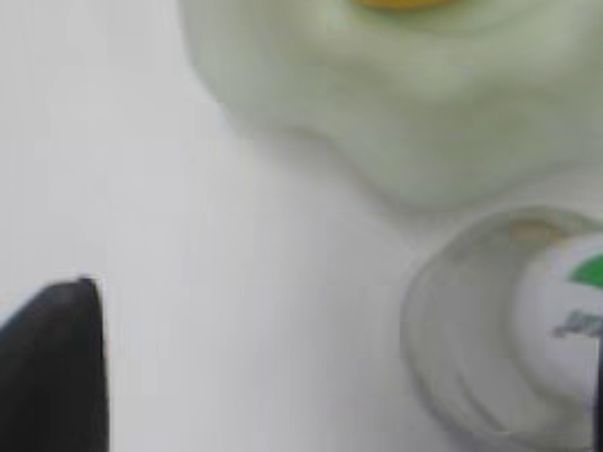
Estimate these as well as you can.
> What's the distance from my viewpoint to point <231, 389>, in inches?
14.8 in.
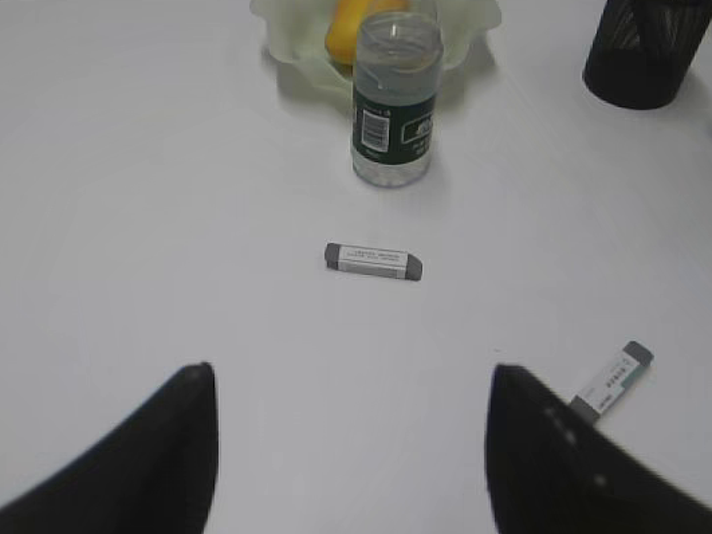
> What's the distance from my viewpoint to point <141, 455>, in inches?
3.4 in.
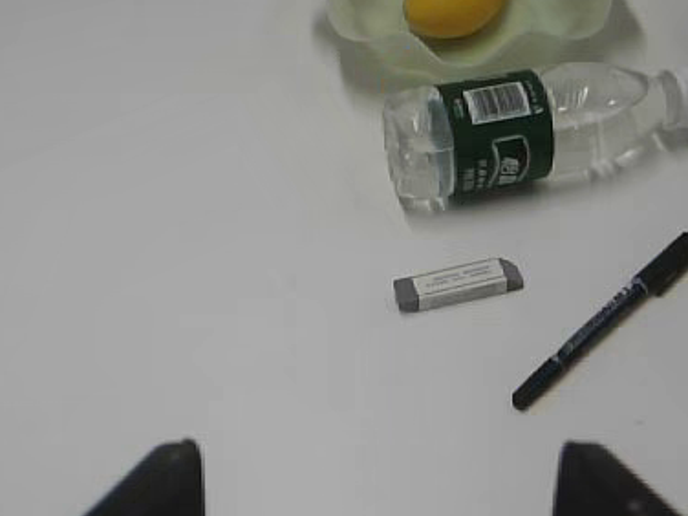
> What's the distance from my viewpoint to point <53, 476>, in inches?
15.5 in.
